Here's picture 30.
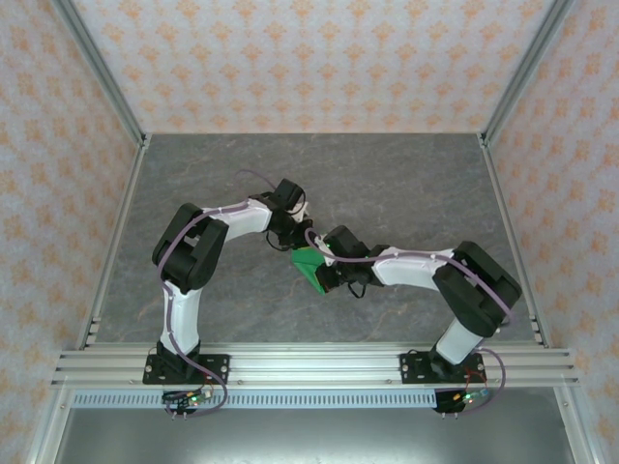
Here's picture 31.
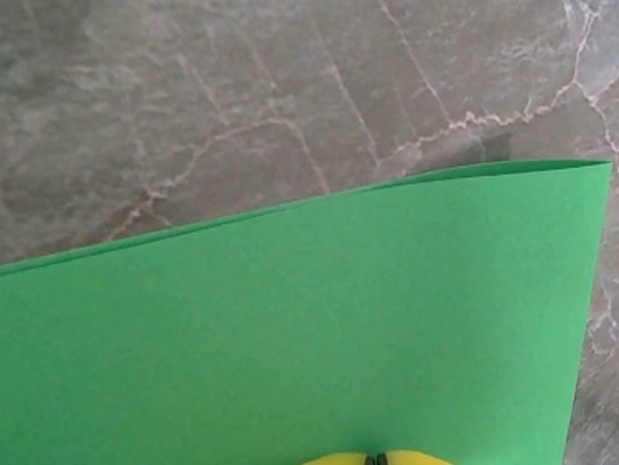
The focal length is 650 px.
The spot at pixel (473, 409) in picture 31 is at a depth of 9.6 cm.
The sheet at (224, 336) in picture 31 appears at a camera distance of 7.3 cm.
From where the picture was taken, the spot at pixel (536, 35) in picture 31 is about 8.3 cm away.
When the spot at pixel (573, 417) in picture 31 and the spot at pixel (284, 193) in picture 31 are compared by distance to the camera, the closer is the spot at pixel (284, 193) in picture 31.
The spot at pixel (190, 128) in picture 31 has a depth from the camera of 6.6 cm.
